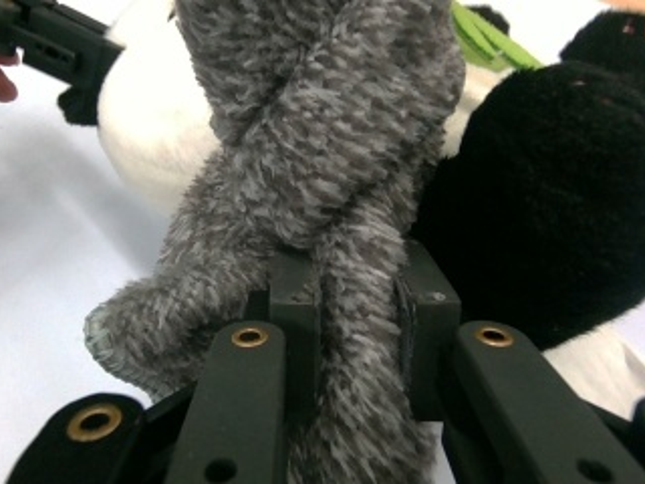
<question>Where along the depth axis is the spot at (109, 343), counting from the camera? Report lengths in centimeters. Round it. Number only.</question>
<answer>9</answer>
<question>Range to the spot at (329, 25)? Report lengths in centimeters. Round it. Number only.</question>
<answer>8</answer>
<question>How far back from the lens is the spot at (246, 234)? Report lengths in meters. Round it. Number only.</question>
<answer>0.09</answer>
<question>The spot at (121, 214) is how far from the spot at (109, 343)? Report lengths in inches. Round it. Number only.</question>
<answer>8</answer>
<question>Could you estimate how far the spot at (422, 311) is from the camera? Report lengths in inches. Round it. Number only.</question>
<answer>3</answer>
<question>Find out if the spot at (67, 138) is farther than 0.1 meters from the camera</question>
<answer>yes</answer>
